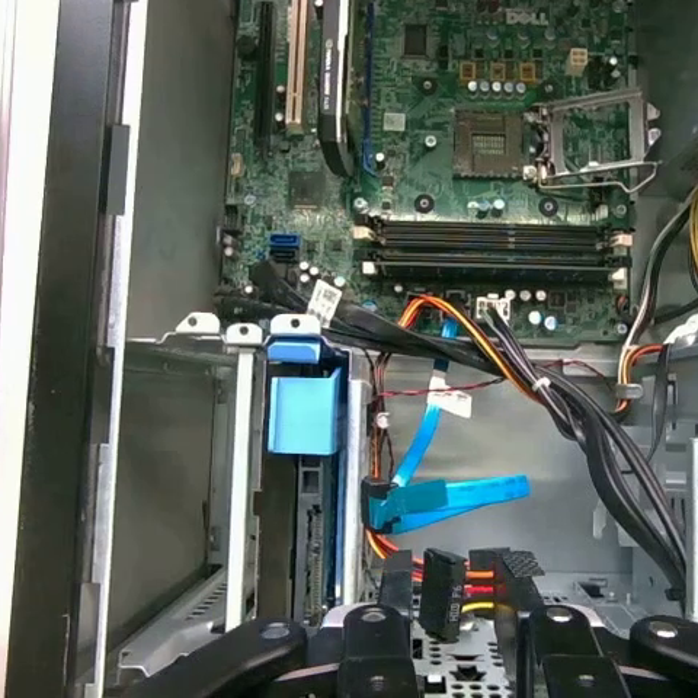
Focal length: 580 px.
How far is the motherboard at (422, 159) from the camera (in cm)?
34.5
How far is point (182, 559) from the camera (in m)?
0.30
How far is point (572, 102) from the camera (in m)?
0.34
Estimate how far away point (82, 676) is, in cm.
18.0
